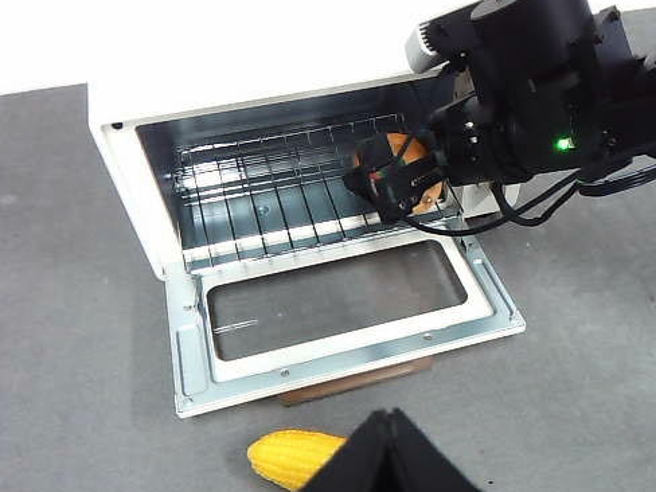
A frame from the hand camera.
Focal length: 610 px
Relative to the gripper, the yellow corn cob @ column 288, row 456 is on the left.
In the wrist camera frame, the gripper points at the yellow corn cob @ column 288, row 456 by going down.
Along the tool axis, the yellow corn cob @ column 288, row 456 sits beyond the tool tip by 10.9 inches.
